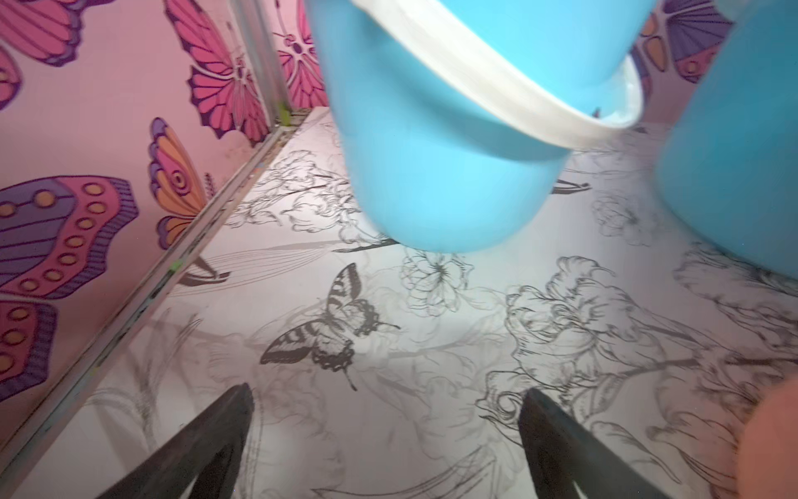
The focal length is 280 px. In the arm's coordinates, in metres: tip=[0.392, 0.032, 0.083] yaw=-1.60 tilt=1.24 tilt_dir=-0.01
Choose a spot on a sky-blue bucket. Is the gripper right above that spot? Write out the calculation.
Sky-blue bucket: at (455, 161)
Spot straight below the gripper: (392, 448)
Offset right in the image ≈ 0.037 m
Offset up in the image ≈ 0.097 m
Image right, in the arm's axes = (cos(yaw), sin(yaw)) = (cos(-1.60), sin(-1.60)) = (-0.029, -1.000)
Image up, in the arm's axes = (-sin(yaw), cos(yaw)) = (1.000, -0.029)
Move = offset right * image right + offset up * image up = 0.037 * (-0.029, -1.000) + 0.097 * (1.000, -0.029) = (0.096, -0.040) m
Target = tip + move = (0.392, 0.032) + (0.096, -0.040) = (0.488, -0.008) m
Distance to move = sqrt(0.096^2 + (-0.040)^2) = 0.104 m
Lined up (within 0.02 m)? 0.104 >= 0.02, so no
